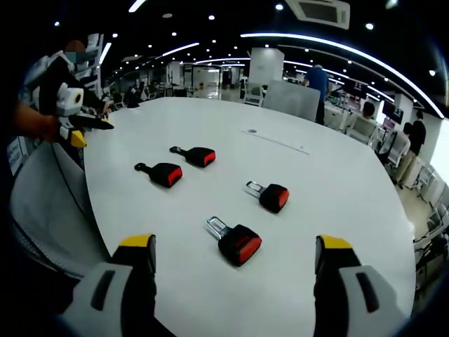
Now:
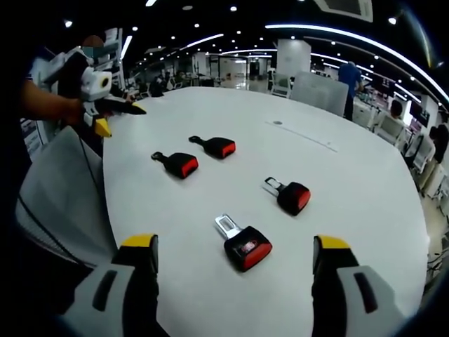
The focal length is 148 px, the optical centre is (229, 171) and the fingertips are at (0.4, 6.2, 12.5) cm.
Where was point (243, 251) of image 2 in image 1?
[237, 247]
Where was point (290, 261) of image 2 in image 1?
[278, 252]
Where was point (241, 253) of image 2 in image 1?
[236, 249]
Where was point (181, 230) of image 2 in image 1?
[173, 235]
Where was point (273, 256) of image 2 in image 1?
[263, 249]
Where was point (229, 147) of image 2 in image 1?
[210, 155]
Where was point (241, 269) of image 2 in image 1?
[236, 263]
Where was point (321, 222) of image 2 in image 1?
[302, 218]
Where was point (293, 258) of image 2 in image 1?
[281, 249]
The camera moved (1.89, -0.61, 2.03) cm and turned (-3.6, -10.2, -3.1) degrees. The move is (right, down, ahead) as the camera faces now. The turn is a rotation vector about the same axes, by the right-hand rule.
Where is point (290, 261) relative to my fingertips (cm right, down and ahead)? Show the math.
In image 1: (278, 252)
Lens distortion: too large to triangulate
Estimated depth ≈ 16.0 cm
Right of the camera ≈ 8.1 cm
Down from the camera ≈ 12.1 cm
From the fingertips = (right, down, depth) − fingertips = (8.1, 12.1, 16.0) − (0.4, 6.2, 12.5) = (7.7, 5.9, 3.5) cm
Between the fingers? no
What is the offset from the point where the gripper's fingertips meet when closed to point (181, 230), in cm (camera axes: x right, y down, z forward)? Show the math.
In image 1: (173, 235)
Lens distortion: too large to triangulate
Estimated depth ≈ 20.1 cm
Right of the camera ≈ -7.3 cm
Down from the camera ≈ 8.9 cm
From the fingertips = (right, down, depth) − fingertips = (-7.3, 8.9, 20.1) − (0.4, 6.2, 12.5) = (-7.7, 2.7, 7.6) cm
Between the fingers? no
